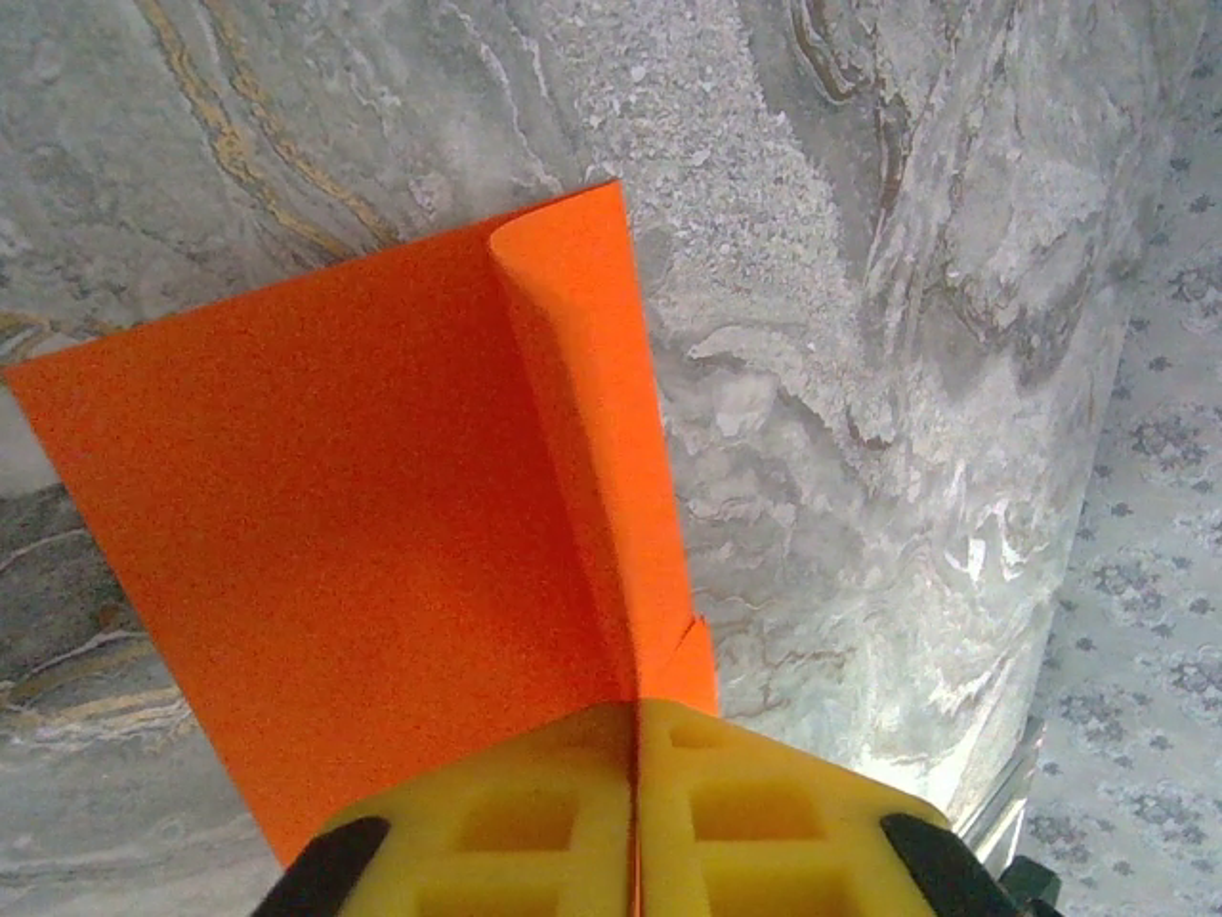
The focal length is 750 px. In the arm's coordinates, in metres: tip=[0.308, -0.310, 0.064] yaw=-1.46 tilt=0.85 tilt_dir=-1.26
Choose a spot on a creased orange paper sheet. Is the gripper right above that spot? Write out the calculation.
Creased orange paper sheet: pixel (371, 482)
Spot straight below the gripper: (440, 630)
Gap right in the image ≈ -0.008 m
Gap up in the image ≈ 0.027 m
Image right, in the arm's axes = (cos(yaw), sin(yaw)) = (cos(-1.46), sin(-1.46)) = (0.111, -0.994)
Image up, in the arm's axes = (-sin(yaw), cos(yaw)) = (0.994, 0.111)
Move = gap right × image right + gap up × image up = -0.008 × (0.111, -0.994) + 0.027 × (0.994, 0.111) = (0.026, 0.011) m
New position = tip + move = (0.308, -0.310) + (0.026, 0.011) = (0.334, -0.299) m
Distance to move = √(0.026² + 0.011²) = 0.028 m
Lined up (within 0.02 m)? 0.028 ≥ 0.02, so no
